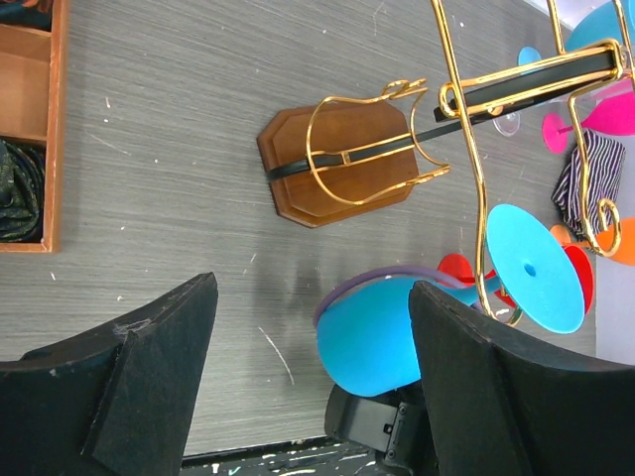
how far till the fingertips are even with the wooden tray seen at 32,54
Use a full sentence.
Along the tool axis, the wooden tray seen at 32,54 sits beyond the tool tip by 24.5 cm.

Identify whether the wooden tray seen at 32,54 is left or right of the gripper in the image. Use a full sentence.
To reach the wooden tray seen at 32,54, the hand has to go left.

